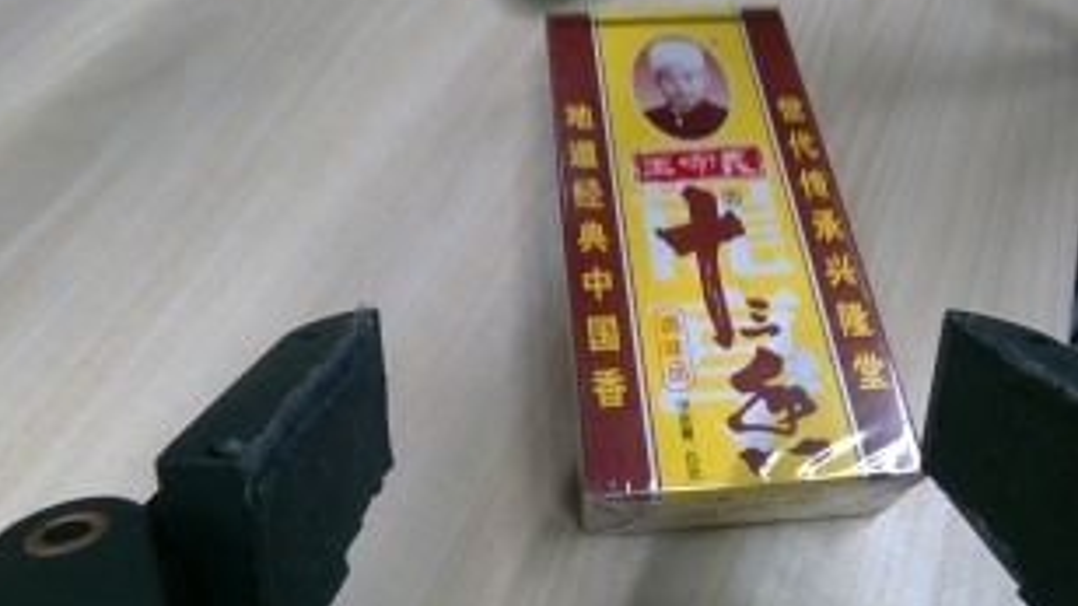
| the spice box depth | 14.7 centimetres. |
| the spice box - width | 5.7 centimetres. |
